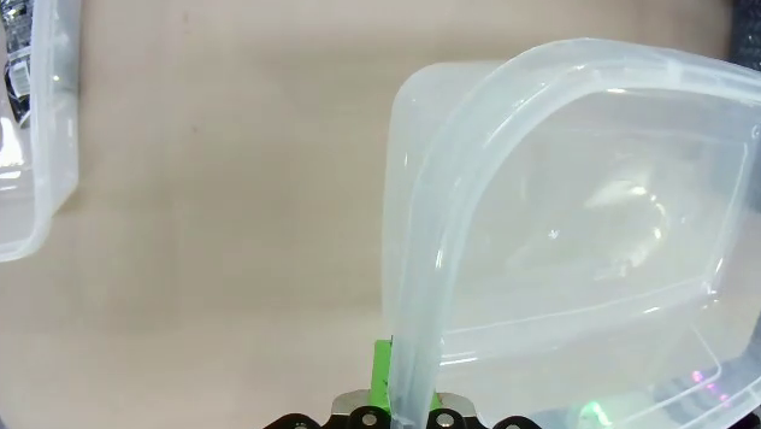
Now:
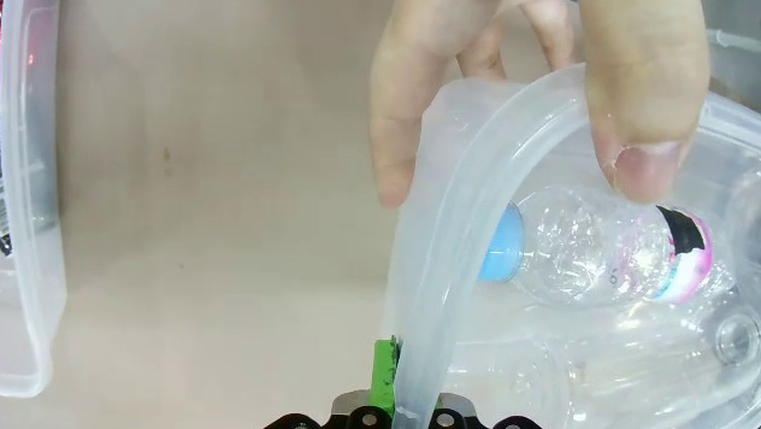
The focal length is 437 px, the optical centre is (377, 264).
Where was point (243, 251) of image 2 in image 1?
[262, 105]
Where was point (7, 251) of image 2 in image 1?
[21, 115]
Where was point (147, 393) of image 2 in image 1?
[160, 297]
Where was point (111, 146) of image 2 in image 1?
[133, 16]
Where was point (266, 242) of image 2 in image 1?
[285, 94]
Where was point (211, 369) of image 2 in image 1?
[230, 255]
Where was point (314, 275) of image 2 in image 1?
[337, 128]
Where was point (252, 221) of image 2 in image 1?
[270, 72]
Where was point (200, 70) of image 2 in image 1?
out of view
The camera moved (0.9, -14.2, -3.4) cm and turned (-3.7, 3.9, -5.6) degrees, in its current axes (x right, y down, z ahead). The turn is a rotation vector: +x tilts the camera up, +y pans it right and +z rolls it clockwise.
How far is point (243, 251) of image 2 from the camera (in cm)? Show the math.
Match in image 1: (262, 105)
Lens distortion: too large to triangulate
Depth by eye ≈ 33.6 cm
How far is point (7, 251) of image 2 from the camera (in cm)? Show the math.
Match in image 1: (21, 115)
Lens distortion: too large to triangulate
Depth by eye ≈ 24.4 cm
